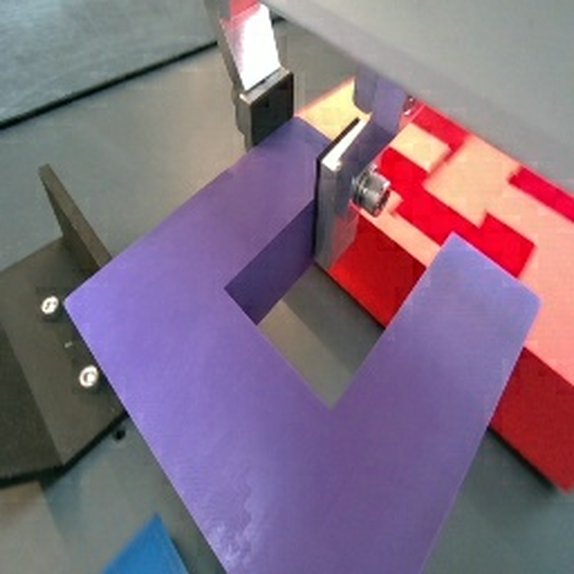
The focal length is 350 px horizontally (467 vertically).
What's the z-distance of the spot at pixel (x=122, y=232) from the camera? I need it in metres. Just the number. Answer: 0.26
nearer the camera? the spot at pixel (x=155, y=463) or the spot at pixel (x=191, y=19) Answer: spot at pixel (x=155, y=463)
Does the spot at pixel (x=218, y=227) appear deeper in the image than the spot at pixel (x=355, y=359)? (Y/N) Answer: N
